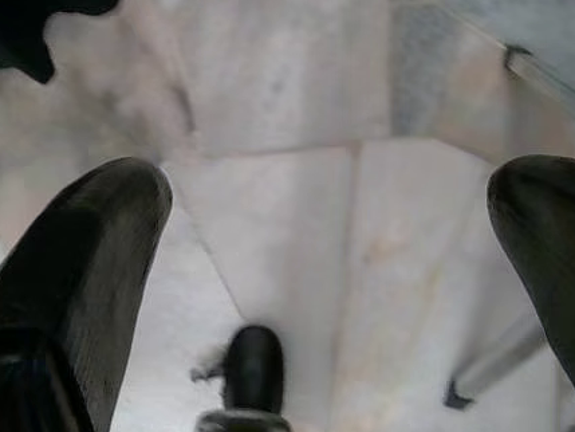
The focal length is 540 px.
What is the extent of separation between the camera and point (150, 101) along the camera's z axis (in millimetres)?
655

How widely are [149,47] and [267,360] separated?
0.41m

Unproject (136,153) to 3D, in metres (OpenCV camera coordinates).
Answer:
(-0.187, -0.077, 0.651)

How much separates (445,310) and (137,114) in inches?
17.09

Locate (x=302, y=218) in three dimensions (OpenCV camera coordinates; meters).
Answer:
(0.016, 0.002, 0.649)

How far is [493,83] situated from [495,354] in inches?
12.32

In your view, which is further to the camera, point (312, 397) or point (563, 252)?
point (312, 397)

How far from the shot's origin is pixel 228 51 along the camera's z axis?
0.66m

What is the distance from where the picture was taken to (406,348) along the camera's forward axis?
64.3 centimetres

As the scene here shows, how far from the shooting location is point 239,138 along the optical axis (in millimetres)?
654

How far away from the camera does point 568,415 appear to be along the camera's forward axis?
0.64m

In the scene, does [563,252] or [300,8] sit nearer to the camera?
[563,252]

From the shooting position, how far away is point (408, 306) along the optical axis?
0.65m

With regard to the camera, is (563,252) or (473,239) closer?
(563,252)

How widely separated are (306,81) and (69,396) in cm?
62.8

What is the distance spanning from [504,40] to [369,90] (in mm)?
175

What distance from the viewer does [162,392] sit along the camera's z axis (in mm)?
632

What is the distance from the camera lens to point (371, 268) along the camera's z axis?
0.65m

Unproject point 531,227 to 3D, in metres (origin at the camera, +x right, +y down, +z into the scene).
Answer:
(0.040, 0.002, 0.093)

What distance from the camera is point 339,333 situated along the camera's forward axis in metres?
0.64

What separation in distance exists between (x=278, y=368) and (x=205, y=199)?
213 millimetres
